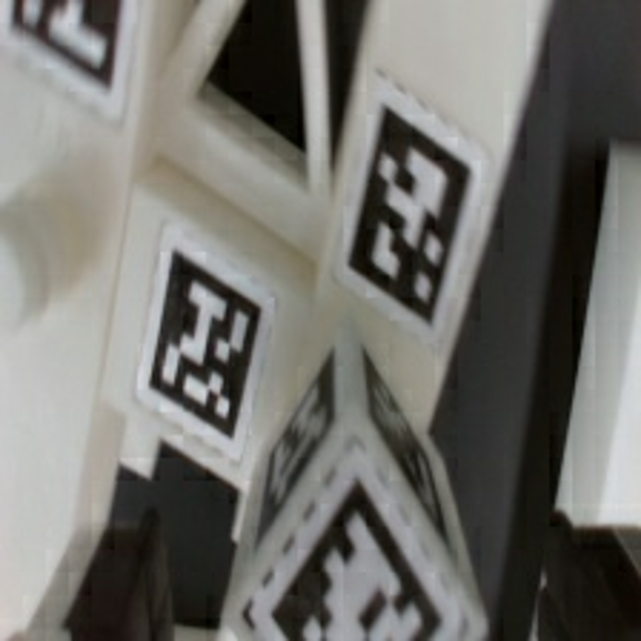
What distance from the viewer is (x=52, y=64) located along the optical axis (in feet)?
0.306

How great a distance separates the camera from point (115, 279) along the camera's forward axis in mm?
101

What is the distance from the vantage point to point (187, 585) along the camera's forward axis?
0.760 ft

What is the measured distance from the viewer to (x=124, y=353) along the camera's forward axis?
0.341 ft

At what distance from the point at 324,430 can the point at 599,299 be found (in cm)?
16.9

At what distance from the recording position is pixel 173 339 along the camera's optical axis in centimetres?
10.3

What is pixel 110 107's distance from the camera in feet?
0.310

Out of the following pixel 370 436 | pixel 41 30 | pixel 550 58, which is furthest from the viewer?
pixel 550 58

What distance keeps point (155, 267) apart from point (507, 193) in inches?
5.96

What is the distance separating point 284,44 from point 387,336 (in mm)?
110

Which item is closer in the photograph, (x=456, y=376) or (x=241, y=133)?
(x=241, y=133)

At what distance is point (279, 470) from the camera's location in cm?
8.8

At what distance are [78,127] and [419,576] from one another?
0.084 meters

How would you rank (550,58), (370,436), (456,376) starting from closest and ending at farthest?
(370,436)
(550,58)
(456,376)

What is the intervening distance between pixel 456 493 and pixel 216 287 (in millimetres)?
159

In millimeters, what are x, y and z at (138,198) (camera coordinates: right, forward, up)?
(-40, 97, 14)

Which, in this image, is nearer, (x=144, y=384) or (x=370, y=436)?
(x=370, y=436)

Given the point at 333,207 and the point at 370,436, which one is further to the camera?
the point at 333,207

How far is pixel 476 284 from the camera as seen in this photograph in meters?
0.202

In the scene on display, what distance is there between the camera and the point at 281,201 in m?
0.103

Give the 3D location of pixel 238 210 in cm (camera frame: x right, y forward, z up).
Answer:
(-2.0, 10.4, 1.4)

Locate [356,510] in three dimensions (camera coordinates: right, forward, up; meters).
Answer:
(0.005, 0.071, -0.017)

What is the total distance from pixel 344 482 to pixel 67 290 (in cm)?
7.0
